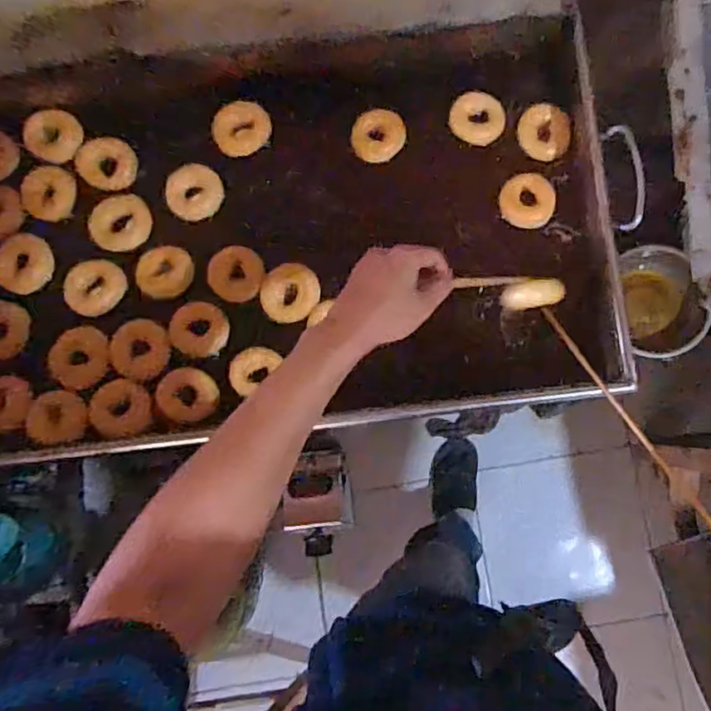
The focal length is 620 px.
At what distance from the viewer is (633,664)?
1413mm

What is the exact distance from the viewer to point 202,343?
825mm

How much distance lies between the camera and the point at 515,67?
0.754 meters

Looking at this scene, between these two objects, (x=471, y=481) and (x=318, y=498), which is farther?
(x=471, y=481)

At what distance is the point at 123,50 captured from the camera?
0.826 metres

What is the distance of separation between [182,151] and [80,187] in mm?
139

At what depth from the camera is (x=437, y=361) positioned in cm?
78.0

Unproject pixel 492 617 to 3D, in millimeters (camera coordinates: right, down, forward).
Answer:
(147, 274, 633)

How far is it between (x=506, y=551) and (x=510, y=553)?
12 mm

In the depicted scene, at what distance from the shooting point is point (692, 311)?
3.129 ft

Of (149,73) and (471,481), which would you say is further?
(471,481)

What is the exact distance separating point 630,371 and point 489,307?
0.199 metres

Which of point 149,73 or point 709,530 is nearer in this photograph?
point 149,73

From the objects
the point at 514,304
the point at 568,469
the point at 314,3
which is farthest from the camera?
the point at 568,469

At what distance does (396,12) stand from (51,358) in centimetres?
60.2

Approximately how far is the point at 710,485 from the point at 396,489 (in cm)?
72.4

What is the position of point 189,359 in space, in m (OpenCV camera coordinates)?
(-0.196, 0.005, 0.828)

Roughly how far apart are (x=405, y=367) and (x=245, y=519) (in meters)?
0.336

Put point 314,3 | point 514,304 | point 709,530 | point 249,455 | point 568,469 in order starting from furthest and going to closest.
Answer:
point 568,469, point 709,530, point 314,3, point 514,304, point 249,455

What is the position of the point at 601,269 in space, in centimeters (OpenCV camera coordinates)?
(29.1, -10.1, 68.5)

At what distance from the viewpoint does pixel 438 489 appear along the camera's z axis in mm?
1516

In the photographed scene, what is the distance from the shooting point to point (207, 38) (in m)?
0.811

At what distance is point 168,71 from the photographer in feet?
2.728
